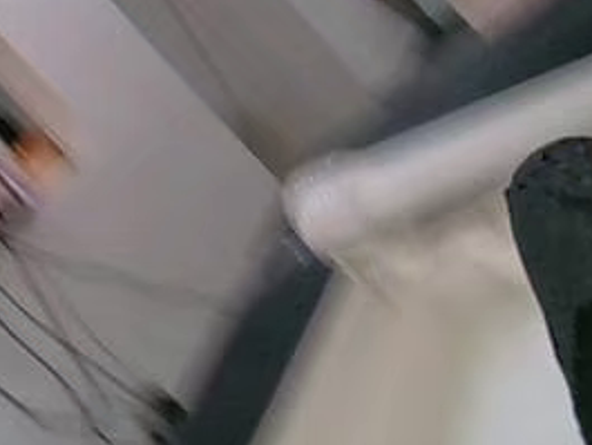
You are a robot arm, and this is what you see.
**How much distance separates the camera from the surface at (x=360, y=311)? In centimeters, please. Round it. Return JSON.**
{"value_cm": 51}

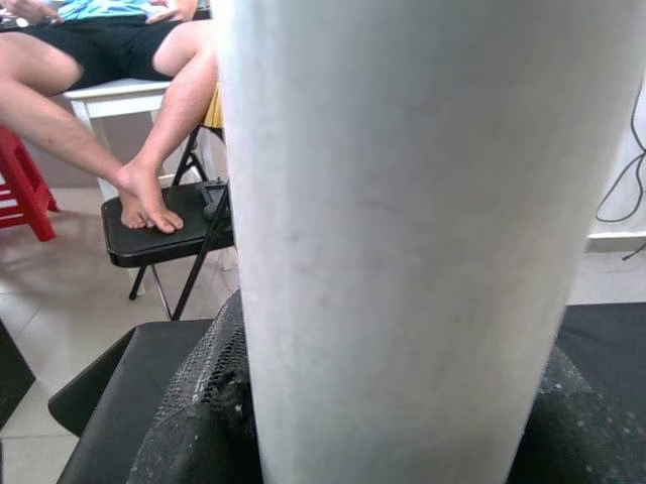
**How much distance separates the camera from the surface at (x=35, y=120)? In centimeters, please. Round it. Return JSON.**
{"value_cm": 101}

